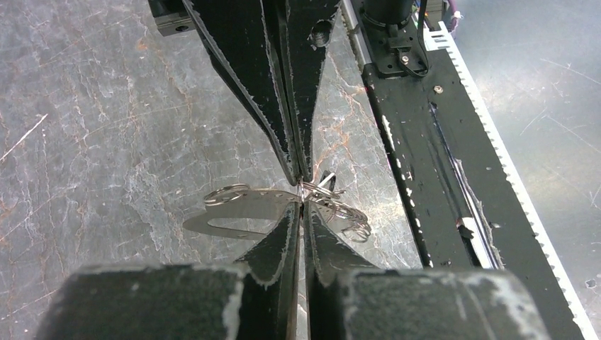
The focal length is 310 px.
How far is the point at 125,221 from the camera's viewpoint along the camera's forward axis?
0.300m

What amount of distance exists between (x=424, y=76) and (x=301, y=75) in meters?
0.306

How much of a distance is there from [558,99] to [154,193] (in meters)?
0.479

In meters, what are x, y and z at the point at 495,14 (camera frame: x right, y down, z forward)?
(0.266, -0.219, 0.425)

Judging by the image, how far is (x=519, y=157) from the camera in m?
0.338

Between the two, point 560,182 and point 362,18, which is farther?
point 362,18

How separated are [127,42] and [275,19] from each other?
382 millimetres

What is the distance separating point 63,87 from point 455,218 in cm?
46.5

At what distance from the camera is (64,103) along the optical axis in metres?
0.350

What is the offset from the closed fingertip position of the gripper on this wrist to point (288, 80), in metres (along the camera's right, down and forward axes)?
(-0.004, -0.052, -0.038)

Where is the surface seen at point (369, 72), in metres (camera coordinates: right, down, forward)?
(0.080, -0.122, 0.379)

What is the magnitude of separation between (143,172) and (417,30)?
0.371 m

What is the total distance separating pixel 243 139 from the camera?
13.33 inches

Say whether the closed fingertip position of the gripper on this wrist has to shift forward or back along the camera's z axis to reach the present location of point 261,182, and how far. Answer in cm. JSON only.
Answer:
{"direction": "forward", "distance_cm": 17.1}

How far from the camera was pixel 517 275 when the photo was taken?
28.8 cm

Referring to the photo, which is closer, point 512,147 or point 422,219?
point 422,219

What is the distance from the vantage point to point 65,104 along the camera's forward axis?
0.350 metres

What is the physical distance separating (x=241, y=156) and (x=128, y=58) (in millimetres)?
201

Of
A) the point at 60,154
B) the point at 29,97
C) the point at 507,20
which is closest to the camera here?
the point at 60,154

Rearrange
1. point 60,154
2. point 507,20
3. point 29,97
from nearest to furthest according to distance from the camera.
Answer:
point 60,154, point 29,97, point 507,20

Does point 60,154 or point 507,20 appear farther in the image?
point 507,20

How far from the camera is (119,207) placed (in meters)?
0.305

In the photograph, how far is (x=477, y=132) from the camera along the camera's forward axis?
13.68 inches

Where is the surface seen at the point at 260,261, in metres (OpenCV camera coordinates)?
(-0.012, 0.024, 0.083)

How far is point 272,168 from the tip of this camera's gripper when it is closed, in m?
0.181

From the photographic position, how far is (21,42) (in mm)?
383

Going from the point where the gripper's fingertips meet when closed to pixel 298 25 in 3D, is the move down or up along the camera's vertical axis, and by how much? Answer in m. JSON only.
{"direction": "up", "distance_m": 0.065}
